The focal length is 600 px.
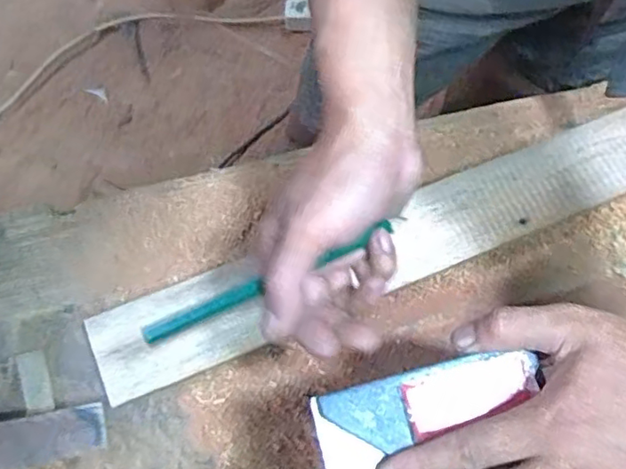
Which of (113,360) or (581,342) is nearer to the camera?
(581,342)

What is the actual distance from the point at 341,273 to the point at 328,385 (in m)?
0.164

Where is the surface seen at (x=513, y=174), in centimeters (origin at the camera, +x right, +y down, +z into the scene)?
(18.0, -5.4, 52.7)

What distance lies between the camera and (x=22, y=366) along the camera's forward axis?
508 mm

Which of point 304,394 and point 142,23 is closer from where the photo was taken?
point 304,394

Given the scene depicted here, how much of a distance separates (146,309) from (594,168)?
406 millimetres

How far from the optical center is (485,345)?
1.006ft

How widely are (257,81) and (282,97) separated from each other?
6.3cm

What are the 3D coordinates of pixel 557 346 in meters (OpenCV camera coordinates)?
(0.124, 0.057, 0.296)

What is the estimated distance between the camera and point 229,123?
4.090 ft

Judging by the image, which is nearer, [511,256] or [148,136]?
[511,256]

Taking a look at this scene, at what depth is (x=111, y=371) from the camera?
0.483 meters

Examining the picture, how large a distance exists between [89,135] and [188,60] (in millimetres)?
257

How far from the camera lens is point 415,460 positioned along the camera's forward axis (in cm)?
29.0

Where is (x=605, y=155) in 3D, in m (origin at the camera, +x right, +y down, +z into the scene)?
(0.264, -0.071, 0.526)

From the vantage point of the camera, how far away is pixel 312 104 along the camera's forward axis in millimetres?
681

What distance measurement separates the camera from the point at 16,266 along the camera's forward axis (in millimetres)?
536

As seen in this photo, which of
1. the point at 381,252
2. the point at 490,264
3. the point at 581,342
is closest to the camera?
the point at 581,342

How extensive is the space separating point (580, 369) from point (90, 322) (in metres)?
0.375

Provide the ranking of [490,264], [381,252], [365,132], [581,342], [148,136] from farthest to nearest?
[148,136] > [490,264] > [381,252] > [365,132] > [581,342]

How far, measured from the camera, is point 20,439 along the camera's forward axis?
0.470 metres

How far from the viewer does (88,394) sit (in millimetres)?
504

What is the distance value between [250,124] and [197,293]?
2.602 ft
